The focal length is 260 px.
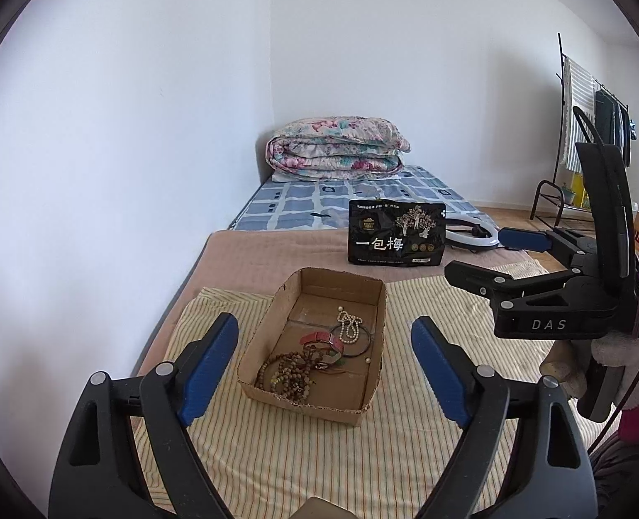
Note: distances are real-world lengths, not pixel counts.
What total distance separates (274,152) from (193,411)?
125.8cm

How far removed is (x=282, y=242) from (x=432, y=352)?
0.630m

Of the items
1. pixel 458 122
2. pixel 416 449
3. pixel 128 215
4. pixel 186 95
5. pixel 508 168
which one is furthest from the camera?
pixel 508 168

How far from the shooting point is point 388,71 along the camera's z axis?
51.78 inches

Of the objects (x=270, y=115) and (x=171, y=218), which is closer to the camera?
(x=171, y=218)

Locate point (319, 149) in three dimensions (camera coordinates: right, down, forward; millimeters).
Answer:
(0, -548, 1197)

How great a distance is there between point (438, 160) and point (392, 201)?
1.435m

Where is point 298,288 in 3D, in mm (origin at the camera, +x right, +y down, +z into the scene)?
(-40, 56, 491)

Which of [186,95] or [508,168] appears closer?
[186,95]

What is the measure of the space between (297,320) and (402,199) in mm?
804

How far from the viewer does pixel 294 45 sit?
122.6cm

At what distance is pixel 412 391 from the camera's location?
0.320 meters

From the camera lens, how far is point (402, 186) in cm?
118.1

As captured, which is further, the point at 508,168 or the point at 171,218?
the point at 508,168

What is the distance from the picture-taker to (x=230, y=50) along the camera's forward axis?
66.0 centimetres

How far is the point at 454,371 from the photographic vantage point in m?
0.074

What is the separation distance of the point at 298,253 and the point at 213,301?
25.3cm

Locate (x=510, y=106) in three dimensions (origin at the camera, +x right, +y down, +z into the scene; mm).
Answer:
(1516, -1195, 1324)

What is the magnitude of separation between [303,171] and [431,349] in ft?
4.102

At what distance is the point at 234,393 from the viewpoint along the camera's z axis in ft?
1.057

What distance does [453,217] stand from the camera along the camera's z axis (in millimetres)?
801

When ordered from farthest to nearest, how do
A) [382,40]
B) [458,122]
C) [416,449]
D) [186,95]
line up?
[458,122], [382,40], [186,95], [416,449]

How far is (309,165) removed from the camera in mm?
1220
